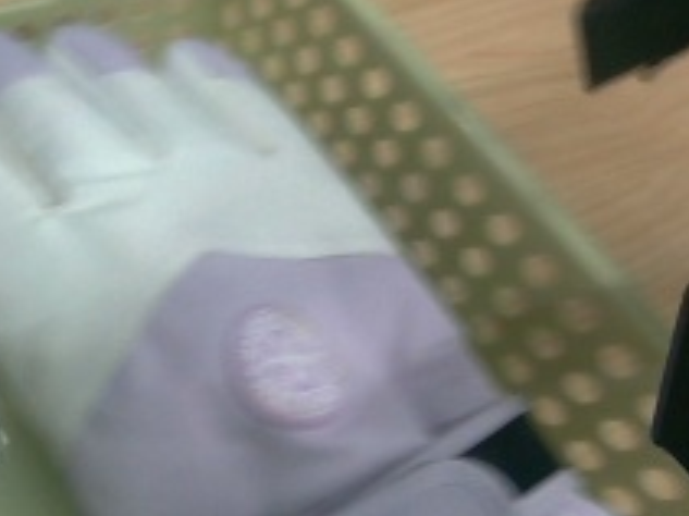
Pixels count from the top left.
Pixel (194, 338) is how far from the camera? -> 15.1 cm.
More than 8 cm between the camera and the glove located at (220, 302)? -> Yes.
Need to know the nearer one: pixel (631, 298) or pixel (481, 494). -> Pixel (481, 494).
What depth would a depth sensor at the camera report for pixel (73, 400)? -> 14.7 cm.
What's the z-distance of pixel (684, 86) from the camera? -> 38.7 cm.
